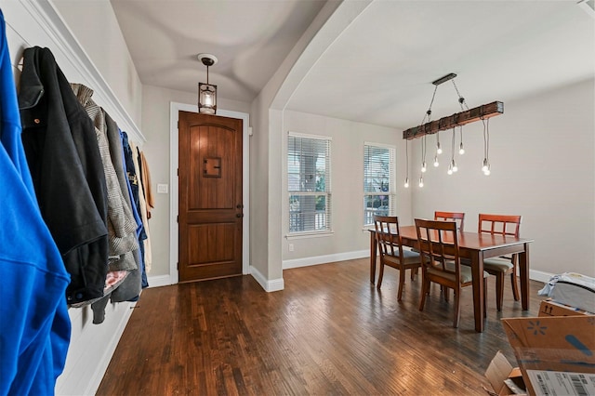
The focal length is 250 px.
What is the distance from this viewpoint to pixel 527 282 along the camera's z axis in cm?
245

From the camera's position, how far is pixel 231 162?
3.53 m

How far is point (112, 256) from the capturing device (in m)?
1.06

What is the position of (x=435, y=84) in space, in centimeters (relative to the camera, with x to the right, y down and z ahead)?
(170, -140, 304)

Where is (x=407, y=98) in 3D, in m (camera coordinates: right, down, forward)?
(1.57, -1.42, 3.52)

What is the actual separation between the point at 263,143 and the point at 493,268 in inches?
114

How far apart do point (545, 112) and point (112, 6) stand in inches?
197

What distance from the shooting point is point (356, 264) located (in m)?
4.26

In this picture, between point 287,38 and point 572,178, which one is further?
point 572,178

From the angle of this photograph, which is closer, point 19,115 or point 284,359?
point 19,115

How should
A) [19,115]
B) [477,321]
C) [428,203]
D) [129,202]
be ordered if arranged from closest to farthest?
[19,115]
[129,202]
[477,321]
[428,203]

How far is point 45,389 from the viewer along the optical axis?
66cm

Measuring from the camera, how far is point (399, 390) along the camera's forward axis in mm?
1505

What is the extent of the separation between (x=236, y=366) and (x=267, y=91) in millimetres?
2814

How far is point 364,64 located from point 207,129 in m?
2.14

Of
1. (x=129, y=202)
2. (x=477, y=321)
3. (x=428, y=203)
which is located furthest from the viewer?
(x=428, y=203)

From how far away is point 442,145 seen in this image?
4.65 m

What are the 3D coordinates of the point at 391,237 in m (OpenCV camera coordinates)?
(1.11, 0.46, 2.90)

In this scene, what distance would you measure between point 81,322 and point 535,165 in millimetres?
5073

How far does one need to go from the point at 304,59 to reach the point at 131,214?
1.86 meters

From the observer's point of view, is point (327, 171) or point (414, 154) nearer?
point (327, 171)

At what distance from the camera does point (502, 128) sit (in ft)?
12.5

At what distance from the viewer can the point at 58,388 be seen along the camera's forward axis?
3.49ft
